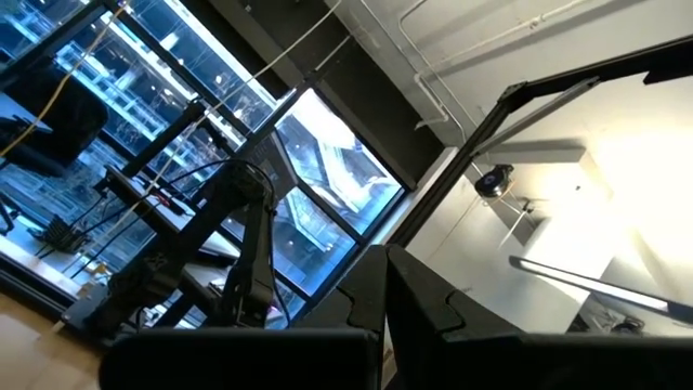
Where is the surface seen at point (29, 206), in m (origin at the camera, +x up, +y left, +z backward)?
(-0.057, 2.431, -2.636)

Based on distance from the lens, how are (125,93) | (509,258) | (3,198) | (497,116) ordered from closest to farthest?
(497,116), (3,198), (125,93), (509,258)

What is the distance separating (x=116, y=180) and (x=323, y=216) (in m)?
2.505

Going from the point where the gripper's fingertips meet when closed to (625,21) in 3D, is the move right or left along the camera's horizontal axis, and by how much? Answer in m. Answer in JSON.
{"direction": "right", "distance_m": 1.443}

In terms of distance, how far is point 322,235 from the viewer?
12.204 ft

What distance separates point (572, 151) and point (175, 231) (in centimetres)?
284.1

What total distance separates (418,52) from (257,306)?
2.971 metres

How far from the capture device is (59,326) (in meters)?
0.585

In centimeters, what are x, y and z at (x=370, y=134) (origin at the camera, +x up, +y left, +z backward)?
(64.1, -21.2, -352.5)

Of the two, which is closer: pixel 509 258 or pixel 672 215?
pixel 672 215

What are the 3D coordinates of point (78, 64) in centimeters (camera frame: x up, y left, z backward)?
(107.3, 216.7, -277.1)

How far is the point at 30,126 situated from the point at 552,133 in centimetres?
350.0

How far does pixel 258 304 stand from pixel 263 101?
299.3cm

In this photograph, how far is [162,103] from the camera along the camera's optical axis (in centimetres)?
303.5

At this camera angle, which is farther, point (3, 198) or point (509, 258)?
point (509, 258)

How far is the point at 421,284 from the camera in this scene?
7.7cm

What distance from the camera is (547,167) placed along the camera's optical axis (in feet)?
9.739

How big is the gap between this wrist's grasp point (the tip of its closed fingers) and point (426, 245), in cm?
340.8

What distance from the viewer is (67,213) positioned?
276.8cm

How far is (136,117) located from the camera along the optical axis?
9.756 feet

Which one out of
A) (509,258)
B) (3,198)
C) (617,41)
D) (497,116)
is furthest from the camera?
(509,258)

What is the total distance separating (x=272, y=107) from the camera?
3289mm

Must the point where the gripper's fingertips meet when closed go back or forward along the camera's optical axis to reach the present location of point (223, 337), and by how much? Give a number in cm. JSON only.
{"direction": "back", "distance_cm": 7.5}

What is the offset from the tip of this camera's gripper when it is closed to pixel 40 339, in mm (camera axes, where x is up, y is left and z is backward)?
(-202, 496, -436)

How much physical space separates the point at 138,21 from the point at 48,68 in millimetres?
772

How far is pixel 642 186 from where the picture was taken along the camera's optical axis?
8.335ft

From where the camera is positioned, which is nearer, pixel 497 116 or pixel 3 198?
pixel 497 116
